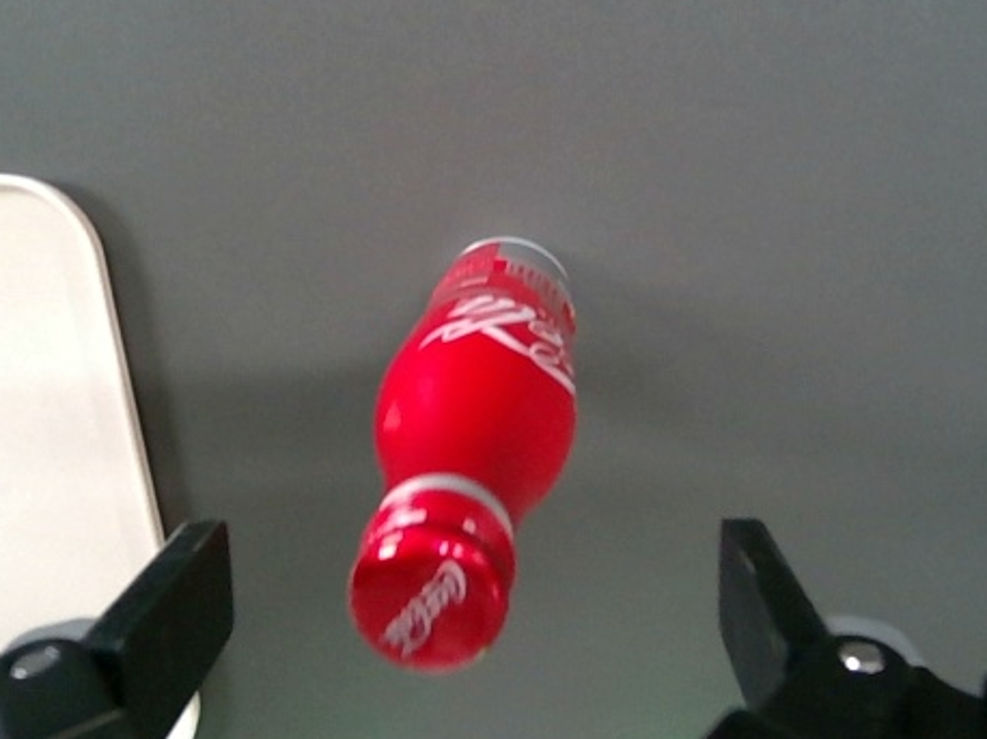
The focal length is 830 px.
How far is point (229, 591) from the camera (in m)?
0.143
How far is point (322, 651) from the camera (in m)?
0.353
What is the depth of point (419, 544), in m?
0.140
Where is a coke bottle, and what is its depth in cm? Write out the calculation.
Position in the image: (477, 393)
Endpoints: (375, 438), (560, 469)
Span in pixels = sqrt((560 - 375)**2 + (469 - 438)**2) = 188 px
Physical span ~ 4.4 cm
Depth = focal length * physical span / span in pixels = 830 * 4.4 / 188 = 19.4 cm
